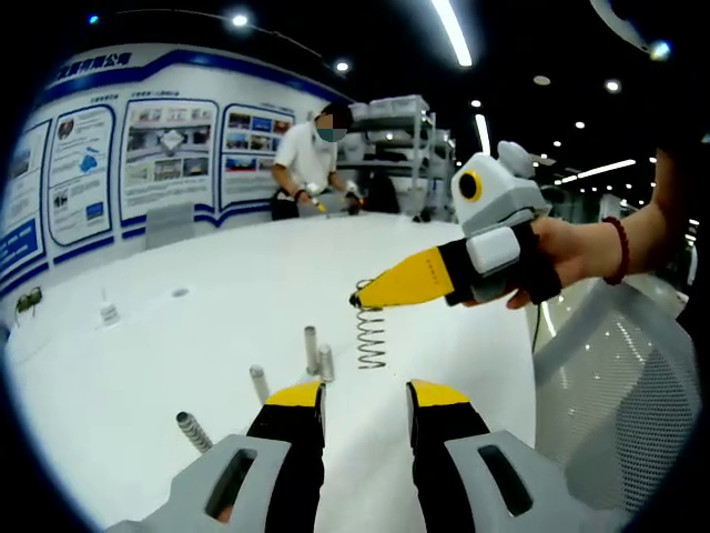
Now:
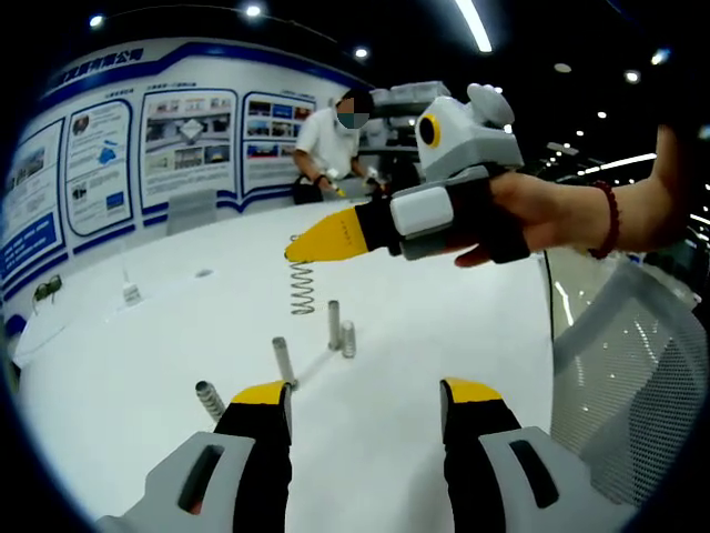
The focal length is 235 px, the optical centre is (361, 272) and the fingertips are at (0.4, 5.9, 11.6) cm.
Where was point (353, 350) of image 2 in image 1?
[331, 374]
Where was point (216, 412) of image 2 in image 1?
[199, 441]
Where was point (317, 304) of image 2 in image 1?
[294, 328]
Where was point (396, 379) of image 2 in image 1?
[375, 401]
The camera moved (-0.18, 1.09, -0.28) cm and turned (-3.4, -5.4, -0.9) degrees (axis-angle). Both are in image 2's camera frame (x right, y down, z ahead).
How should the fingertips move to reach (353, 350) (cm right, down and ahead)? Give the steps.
Same point in image 1: (331, 374)
Lens distortion: small
Without the rotation = (331, 374) rotated by (3.4, 5.4, 0.9) degrees = (352, 357)
Parallax in y = 357 - 350 = 7 px, too small to triangulate
Estimated depth ≈ 24.7 cm
Right of the camera ≈ -0.9 cm
Down from the camera ≈ 8.6 cm
Offset = (right, down, depth) - fingertips = (-0.9, 8.6, 24.7) - (0.4, 5.9, 11.6) = (-1.3, 2.7, 13.1) cm
Between the fingers? no
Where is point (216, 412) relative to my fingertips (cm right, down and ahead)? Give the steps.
Same point in image 1: (199, 441)
Lens distortion: too large to triangulate
Estimated depth ≈ 12.7 cm
Right of the camera ≈ -10.7 cm
Down from the camera ≈ 10.4 cm
Offset = (right, down, depth) - fingertips = (-10.7, 10.4, 12.7) - (0.4, 5.9, 11.6) = (-11.1, 4.5, 1.1) cm
Between the fingers? no
